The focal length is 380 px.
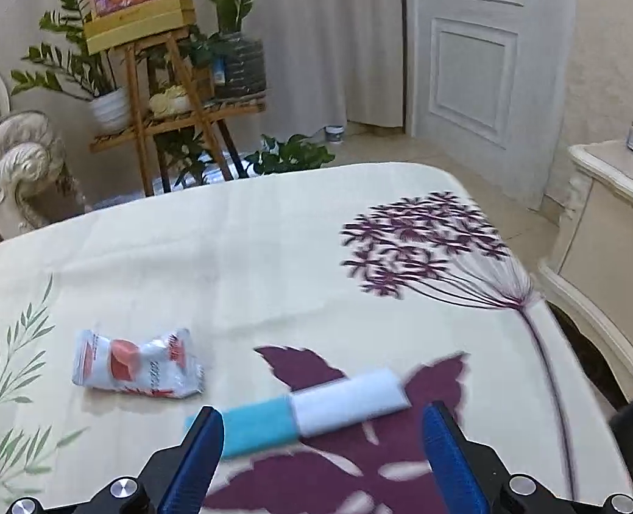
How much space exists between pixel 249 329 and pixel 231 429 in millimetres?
59

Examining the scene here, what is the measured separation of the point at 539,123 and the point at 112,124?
4.923 feet

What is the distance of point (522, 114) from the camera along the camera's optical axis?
127.3 centimetres

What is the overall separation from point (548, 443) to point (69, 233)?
39.0cm

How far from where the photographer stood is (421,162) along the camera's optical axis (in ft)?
5.698

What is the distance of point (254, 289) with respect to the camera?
0.693 feet

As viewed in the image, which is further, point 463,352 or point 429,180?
point 429,180

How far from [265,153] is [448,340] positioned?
1.123 m

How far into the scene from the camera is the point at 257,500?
0.120 meters

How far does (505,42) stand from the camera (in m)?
1.186

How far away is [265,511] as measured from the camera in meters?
0.116

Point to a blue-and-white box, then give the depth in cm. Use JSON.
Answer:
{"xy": [317, 413], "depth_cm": 14.0}

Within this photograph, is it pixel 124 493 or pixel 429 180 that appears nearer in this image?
pixel 124 493

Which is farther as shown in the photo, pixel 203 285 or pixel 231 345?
pixel 203 285

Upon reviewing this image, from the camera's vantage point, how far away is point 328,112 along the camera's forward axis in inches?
74.46

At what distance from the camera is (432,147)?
1.866 metres

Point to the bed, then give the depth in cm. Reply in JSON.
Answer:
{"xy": [256, 251], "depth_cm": 23.8}

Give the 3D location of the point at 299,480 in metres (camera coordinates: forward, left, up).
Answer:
(0.126, 0.007, -0.086)

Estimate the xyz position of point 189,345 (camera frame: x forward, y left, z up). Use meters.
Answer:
(0.164, 0.059, -0.040)
